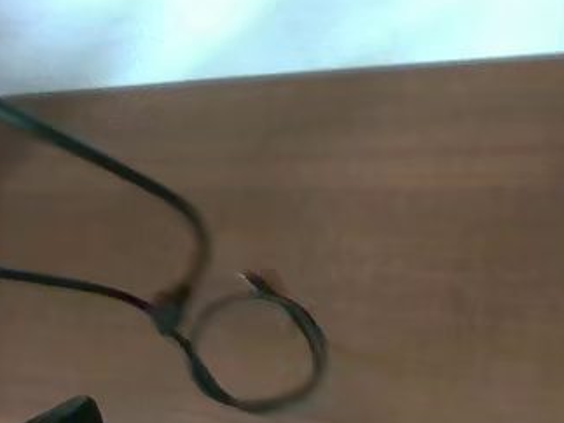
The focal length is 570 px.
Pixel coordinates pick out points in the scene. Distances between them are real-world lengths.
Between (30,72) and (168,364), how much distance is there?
0.473 metres

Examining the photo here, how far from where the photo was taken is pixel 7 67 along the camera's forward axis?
0.842 m

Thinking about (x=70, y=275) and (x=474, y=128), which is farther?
(x=70, y=275)

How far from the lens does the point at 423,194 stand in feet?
1.831

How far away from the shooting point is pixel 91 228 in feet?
2.433

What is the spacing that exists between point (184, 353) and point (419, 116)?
1.154 ft

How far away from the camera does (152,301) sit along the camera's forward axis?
0.656 m

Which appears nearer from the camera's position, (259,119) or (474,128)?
(474,128)

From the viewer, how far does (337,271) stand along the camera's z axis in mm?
568

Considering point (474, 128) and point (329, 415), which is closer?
point (329, 415)

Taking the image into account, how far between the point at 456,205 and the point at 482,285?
8.6 cm

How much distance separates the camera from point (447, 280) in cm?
51.3

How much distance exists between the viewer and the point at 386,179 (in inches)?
23.00

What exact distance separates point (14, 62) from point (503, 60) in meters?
0.633

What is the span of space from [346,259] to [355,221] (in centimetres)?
4.2

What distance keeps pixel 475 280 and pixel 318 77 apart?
0.314 metres

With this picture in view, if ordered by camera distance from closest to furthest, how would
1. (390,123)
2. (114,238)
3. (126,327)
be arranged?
1. (390,123)
2. (126,327)
3. (114,238)

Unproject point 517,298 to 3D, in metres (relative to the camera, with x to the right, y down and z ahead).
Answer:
(0.210, 0.077, 0.478)

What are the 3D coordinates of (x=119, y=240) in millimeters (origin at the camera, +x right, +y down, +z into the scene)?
(-187, 35, 714)

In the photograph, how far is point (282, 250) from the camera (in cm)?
60.7

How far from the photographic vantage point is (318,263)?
22.91 inches

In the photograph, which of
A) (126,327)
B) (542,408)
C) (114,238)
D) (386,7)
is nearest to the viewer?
(542,408)

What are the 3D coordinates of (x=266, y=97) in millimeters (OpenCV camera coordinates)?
(-16, -138, 703)
